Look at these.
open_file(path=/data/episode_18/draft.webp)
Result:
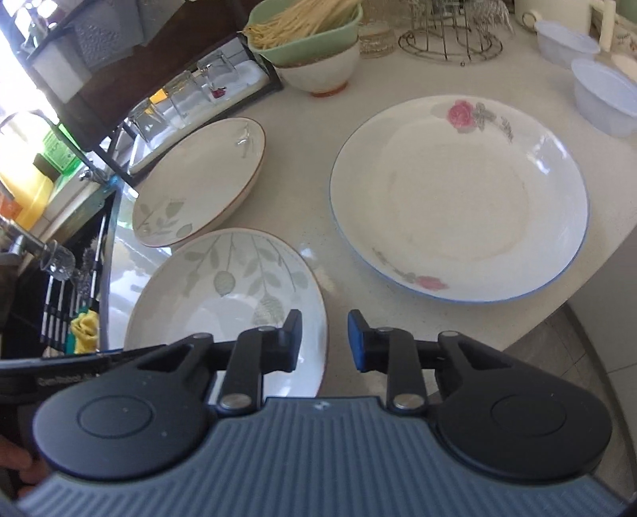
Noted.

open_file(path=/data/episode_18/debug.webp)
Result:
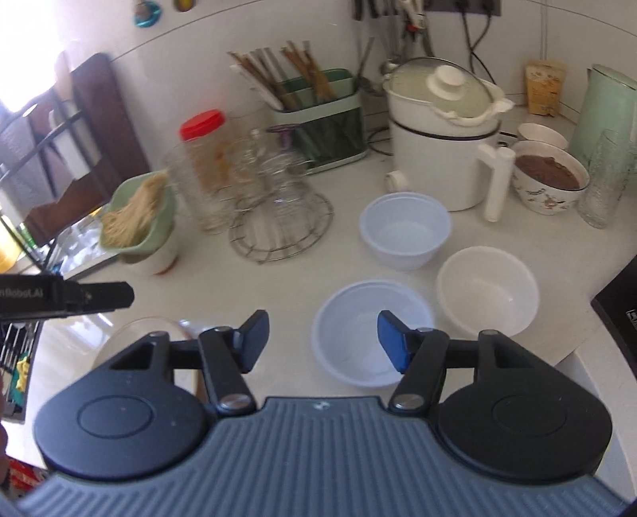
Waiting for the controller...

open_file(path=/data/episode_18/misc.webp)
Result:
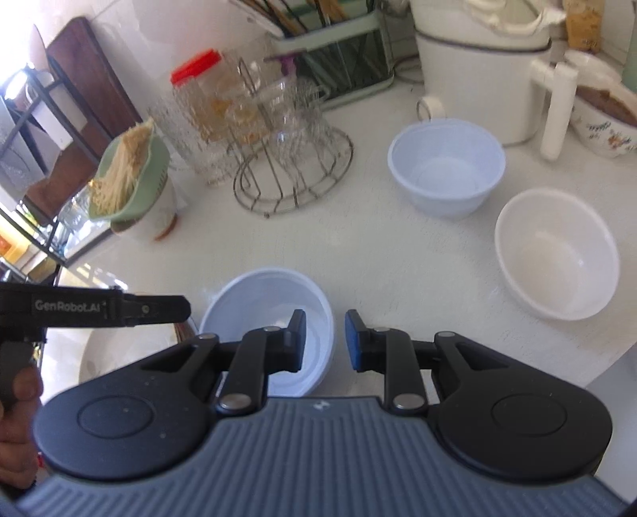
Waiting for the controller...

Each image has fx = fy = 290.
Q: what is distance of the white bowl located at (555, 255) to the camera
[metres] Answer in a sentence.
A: I'd estimate 0.211 m.
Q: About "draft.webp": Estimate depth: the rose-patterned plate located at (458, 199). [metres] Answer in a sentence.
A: The camera is 0.215 m from the rose-patterned plate located at (458, 199).
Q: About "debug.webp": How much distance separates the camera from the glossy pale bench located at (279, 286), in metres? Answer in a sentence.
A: Its depth is about 0.383 m.
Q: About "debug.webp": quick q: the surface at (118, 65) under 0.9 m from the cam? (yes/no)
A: Yes
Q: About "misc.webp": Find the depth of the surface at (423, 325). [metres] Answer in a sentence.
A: The depth is 0.222 m.
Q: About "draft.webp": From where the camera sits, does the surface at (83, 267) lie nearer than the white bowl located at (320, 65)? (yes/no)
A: No
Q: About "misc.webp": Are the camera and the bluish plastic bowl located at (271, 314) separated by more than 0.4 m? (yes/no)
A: No
